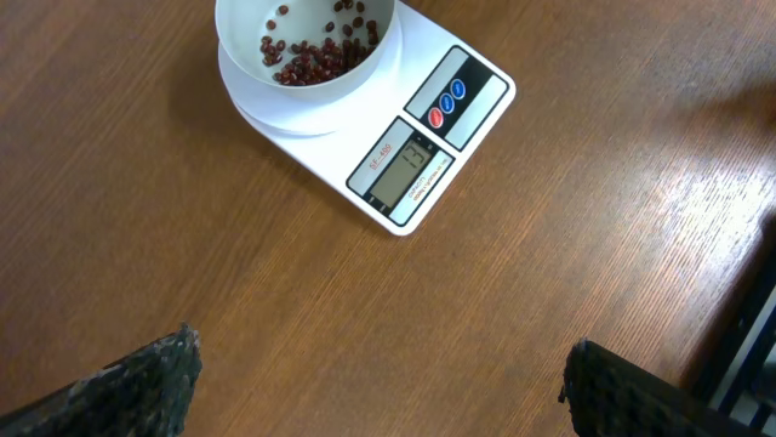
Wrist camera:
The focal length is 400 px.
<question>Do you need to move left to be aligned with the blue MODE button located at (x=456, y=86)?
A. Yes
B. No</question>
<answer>B</answer>
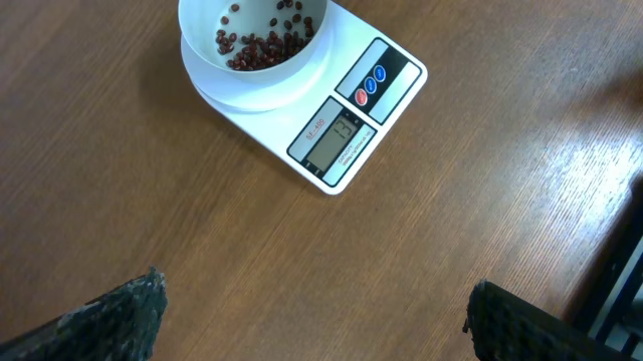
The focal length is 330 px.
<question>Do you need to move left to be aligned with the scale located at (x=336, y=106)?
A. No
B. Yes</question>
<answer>A</answer>
